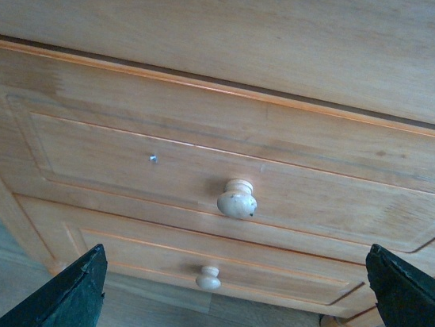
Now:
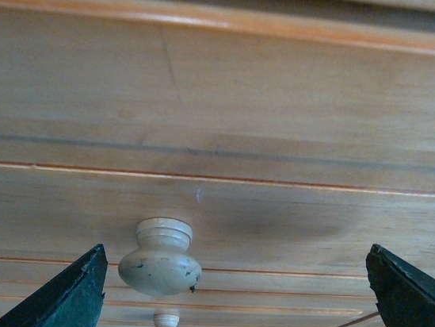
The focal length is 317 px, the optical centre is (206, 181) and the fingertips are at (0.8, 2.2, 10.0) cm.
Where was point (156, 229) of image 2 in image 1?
[236, 184]
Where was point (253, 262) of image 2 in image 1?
[280, 217]
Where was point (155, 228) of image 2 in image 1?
[236, 183]
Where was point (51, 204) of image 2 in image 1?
[192, 164]
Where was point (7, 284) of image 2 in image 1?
[125, 221]
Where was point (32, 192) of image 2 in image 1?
[188, 156]
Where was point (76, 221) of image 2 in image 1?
[197, 177]
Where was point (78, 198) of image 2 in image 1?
[206, 163]
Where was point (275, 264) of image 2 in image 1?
[292, 221]
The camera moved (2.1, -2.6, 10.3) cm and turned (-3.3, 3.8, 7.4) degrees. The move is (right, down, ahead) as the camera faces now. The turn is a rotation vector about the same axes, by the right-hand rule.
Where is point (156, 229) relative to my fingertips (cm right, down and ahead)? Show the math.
In image 1: (236, 184)
Lens distortion: small
Without the rotation = (236, 184) rotated by (3.3, -3.8, -7.4) degrees = (214, 163)
Parallax in y = 163 - 229 = -66 px
Pixels from centre = 163 - 181 = -18 px
Depth = (focal length * move down - pixels from centre * move ahead) / parallax = (317 * (-2.6) - (-18) * 10.3) / (-66) = (-824.2 - (-185.4)) / (-66) = -638.8 / (-66) = 9.7 cm
Right of the camera = (x - centre x) * depth / focal length = (156 - 206) * 9.7 / 317 = -1.5 cm
Down from the camera = (y - centre y) * depth / focal length = (229 - 181) * 9.7 / 317 = 1.5 cm
From the fingertips = (right, down, depth) - fingertips = (-1.5, 1.5, 9.7) - (0.8, 2.2, 10.0) = (-2.3, -0.7, -0.3) cm
Between the fingers? maybe
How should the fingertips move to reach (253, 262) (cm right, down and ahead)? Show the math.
In image 1: (280, 217)
Lens distortion: small
Without the rotation = (280, 217) rotated by (3.3, -3.8, -7.4) degrees = (261, 190)
Parallax in y = 190 - 262 = -72 px
Pixels from centre = 190 - 181 = 9 px
Depth = (focal length * move down - pixels from centre * move ahead) / parallax = (317 * (-2.6) - 9 * 10.3) / (-72) = (-824.2 - 92.7) / (-72) = -916.9 / (-72) = 12.7 cm
Right of the camera = (x - centre x) * depth / focal length = (253 - 206) * 12.7 / 317 = 1.9 cm
Down from the camera = (y - centre y) * depth / focal length = (262 - 181) * 12.7 / 317 = 3.2 cm
From the fingertips = (right, down, depth) - fingertips = (1.9, 3.2, 12.7) - (0.8, 2.2, 10.0) = (1.1, 1.0, 2.7) cm
Between the fingers? no
